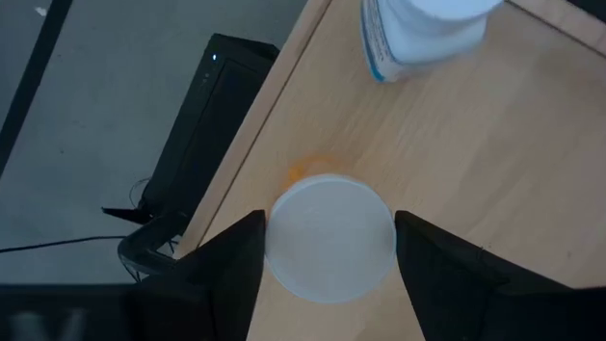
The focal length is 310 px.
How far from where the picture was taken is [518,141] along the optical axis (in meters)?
0.172

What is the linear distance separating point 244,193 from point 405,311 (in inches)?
4.85

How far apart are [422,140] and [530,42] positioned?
0.246ft

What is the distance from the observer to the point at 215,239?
81mm

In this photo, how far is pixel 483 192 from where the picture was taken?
17.7cm

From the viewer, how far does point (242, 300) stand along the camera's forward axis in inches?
3.03

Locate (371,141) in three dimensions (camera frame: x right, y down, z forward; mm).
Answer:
(39, -17, 178)

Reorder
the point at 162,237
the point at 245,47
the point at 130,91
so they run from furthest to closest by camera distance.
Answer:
the point at 130,91, the point at 245,47, the point at 162,237

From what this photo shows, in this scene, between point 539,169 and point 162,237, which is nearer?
point 539,169

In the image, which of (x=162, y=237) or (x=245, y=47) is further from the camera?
(x=245, y=47)

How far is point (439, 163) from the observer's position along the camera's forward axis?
6.96 inches

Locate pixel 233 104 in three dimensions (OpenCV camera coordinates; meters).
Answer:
(-0.150, -0.143, 0.677)

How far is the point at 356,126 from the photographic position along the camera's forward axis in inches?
6.98

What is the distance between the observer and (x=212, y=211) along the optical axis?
0.193 metres

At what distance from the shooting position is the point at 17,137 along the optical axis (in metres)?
1.233

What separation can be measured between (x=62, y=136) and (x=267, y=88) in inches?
54.76

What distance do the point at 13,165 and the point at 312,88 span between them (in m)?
1.585

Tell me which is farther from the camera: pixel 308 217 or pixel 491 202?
pixel 491 202

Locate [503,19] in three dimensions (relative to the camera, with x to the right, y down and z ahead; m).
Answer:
(0.106, -0.080, 0.164)

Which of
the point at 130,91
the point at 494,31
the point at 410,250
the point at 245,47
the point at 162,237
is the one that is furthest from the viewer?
the point at 130,91

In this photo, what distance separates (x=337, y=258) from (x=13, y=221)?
5.566 ft

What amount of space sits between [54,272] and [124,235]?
368mm

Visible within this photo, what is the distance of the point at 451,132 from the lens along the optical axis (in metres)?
0.174
